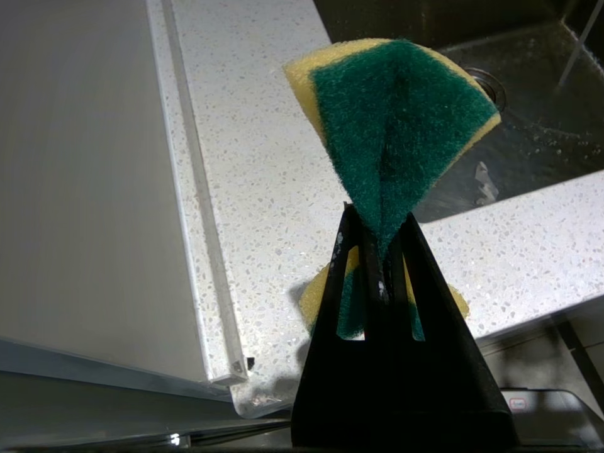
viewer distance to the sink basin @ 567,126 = 0.598 m.
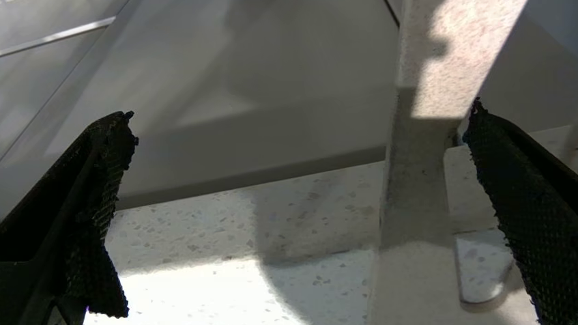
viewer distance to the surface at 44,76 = 0.420 m.
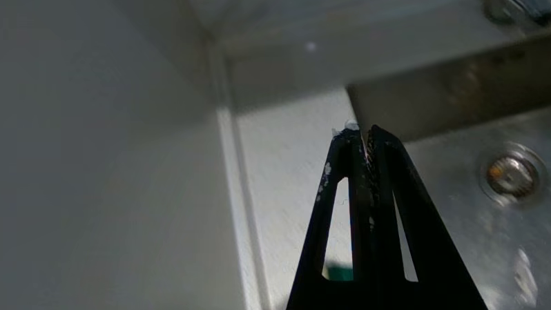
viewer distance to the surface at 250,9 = 0.583 m.
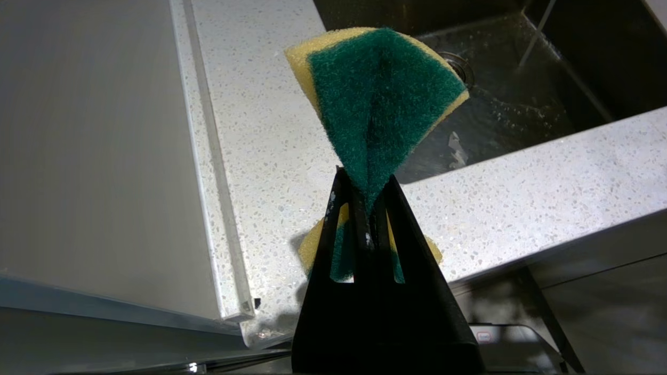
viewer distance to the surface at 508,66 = 0.666 m.
